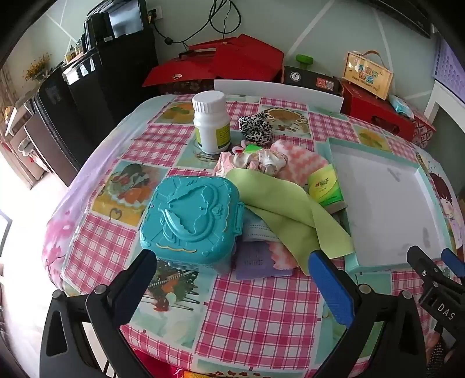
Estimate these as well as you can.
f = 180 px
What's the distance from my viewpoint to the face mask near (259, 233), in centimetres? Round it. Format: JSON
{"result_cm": 17}

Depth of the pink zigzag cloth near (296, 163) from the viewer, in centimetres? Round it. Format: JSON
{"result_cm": 25}

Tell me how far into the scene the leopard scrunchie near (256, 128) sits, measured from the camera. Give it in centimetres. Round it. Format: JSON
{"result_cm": 30}

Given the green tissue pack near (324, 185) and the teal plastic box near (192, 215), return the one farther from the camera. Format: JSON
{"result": "green tissue pack"}

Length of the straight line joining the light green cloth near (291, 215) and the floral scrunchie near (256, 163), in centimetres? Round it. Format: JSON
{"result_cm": 7}

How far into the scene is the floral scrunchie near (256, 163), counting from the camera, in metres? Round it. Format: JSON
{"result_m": 0.19}

